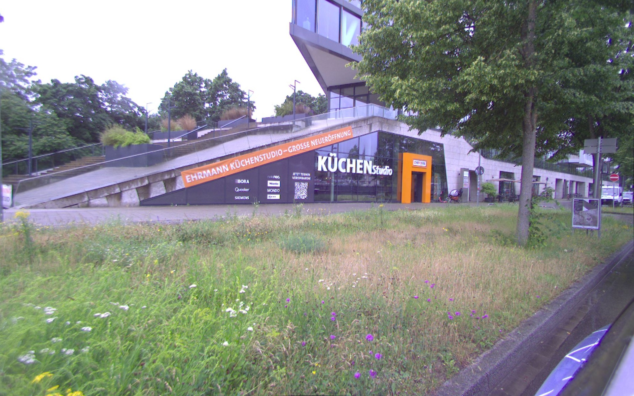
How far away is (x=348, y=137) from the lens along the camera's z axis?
22.7 meters

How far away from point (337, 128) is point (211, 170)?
9113 millimetres

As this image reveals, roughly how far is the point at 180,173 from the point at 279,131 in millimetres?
8759

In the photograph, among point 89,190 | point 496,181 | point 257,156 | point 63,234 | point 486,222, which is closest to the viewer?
point 63,234

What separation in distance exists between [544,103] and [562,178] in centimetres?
6840

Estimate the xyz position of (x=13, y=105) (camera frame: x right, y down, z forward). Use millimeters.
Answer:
(-30500, -8755, 33430)

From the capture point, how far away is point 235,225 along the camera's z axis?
8248 mm

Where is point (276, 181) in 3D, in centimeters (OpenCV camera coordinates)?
(-213, -72, 1942)

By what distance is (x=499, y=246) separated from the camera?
268 inches

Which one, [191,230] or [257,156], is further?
[257,156]

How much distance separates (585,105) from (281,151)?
14125mm

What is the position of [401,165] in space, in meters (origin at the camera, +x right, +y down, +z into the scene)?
(7.32, -2.28, 26.98)

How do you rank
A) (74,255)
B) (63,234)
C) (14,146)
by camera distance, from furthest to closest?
(14,146), (63,234), (74,255)

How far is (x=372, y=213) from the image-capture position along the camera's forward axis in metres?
12.1

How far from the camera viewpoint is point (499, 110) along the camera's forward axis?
25.5ft

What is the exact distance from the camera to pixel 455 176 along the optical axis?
3300 centimetres

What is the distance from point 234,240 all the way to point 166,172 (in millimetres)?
10547

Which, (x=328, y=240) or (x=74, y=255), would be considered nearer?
(x=74, y=255)

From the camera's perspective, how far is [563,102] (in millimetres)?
8484

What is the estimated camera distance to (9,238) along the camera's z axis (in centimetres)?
535

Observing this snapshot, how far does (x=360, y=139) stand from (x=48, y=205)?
18.1m

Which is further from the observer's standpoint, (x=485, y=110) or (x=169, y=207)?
(x=169, y=207)

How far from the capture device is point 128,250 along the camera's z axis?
4923 millimetres
